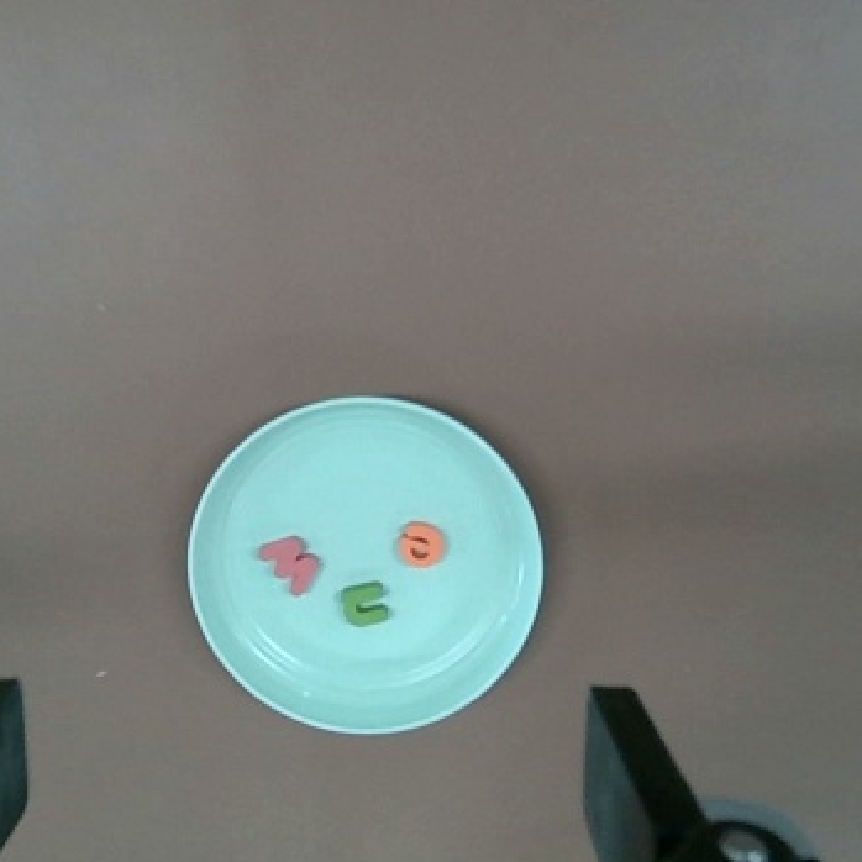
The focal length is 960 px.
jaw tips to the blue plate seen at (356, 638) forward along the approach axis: 15.1in
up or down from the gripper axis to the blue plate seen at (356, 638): down
